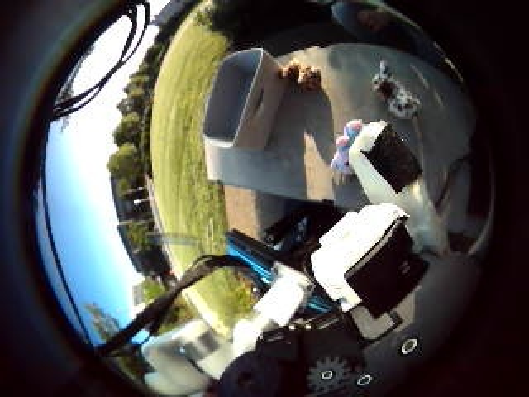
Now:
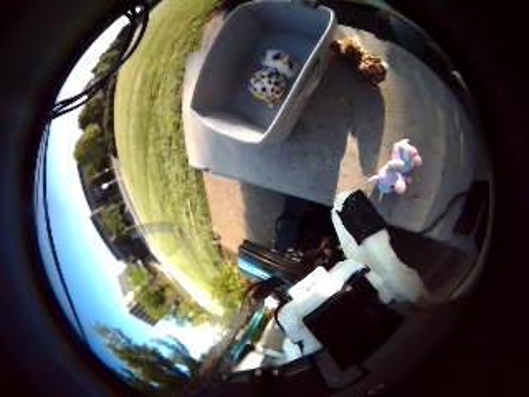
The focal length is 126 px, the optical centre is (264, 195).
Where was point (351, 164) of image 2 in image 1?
[312, 157]
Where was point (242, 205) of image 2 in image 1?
[256, 223]
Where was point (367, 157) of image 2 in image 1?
[325, 148]
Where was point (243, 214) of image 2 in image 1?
[257, 232]
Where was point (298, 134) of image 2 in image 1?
[271, 144]
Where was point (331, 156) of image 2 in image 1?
[296, 155]
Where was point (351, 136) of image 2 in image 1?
[307, 135]
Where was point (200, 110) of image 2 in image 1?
[208, 134]
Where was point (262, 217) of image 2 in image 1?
hidden
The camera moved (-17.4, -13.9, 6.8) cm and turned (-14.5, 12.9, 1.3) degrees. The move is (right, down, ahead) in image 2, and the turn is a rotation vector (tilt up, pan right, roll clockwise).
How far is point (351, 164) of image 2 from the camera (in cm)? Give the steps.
Same point in image 1: (312, 157)
Lens distortion: too large to triangulate
Depth ≈ 30.5 cm
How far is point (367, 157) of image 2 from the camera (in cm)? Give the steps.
Same point in image 1: (325, 148)
Lens distortion: too large to triangulate
Depth ≈ 27.4 cm
